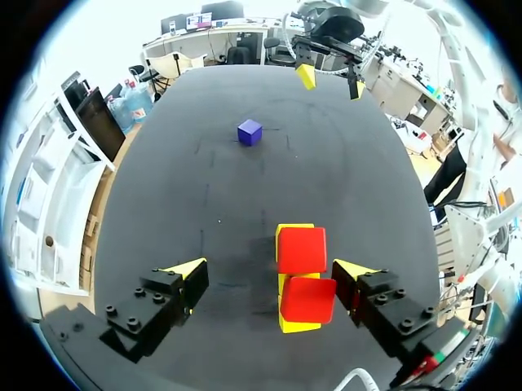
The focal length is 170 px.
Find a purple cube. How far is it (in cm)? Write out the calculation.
Pixel: (249, 130)
Opposite edges: (237, 132), (262, 132)
Size in the image = 262 - 237 = 25 px
Physical size ≈ 4.2 cm
Depth = focal length · physical size / size in the image = 170 · 4.2 / 25 = 28.6 cm
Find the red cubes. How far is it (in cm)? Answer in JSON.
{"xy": [302, 249], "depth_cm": 10.5}
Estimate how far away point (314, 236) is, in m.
0.109
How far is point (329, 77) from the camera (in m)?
0.471
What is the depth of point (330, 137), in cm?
32.3
